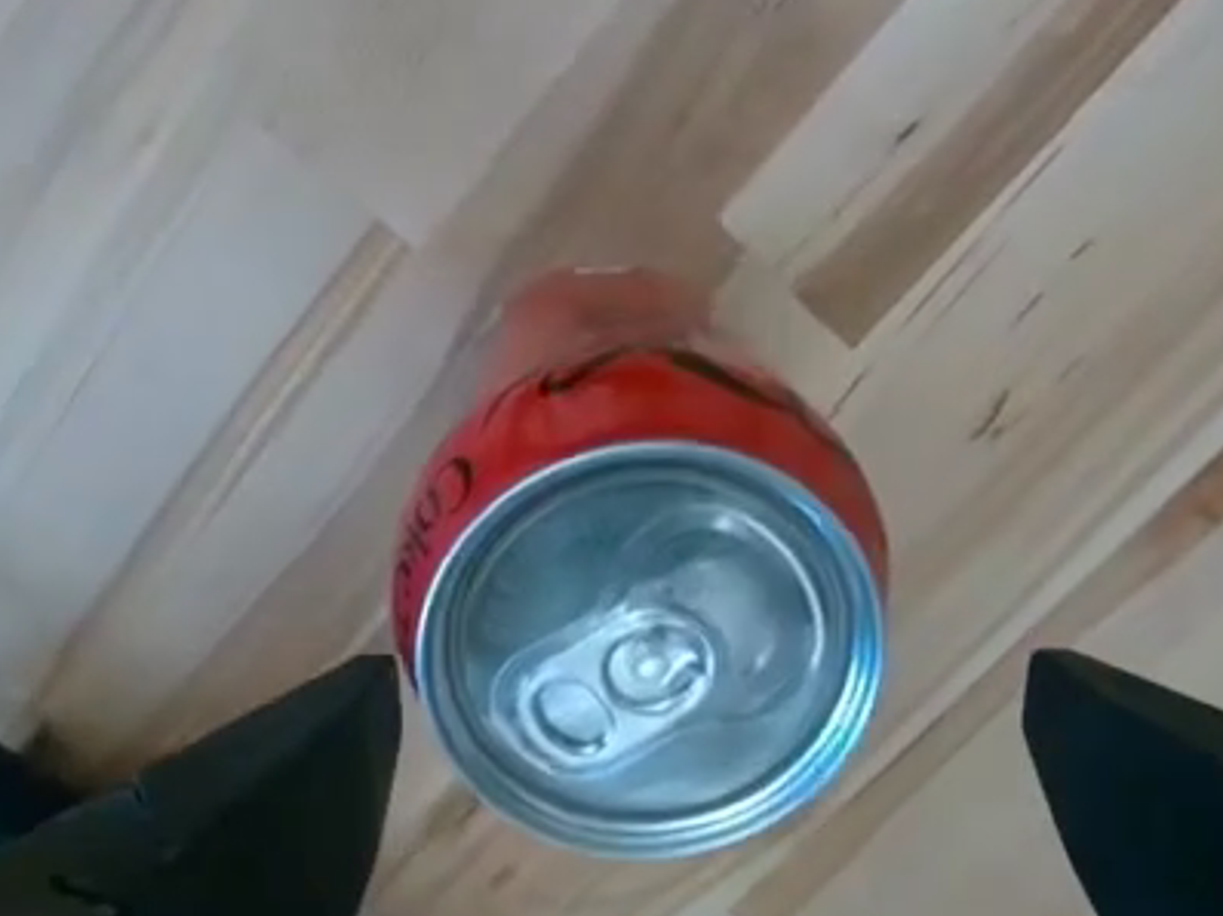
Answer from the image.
<question>The red cola can — depth?
A) 0.073m B) 0.113m</question>
<answer>B)</answer>
<question>How far should the jaws open to grab the red cola can?
A) 0.061m B) 0.119m C) 0.233m</question>
<answer>A)</answer>
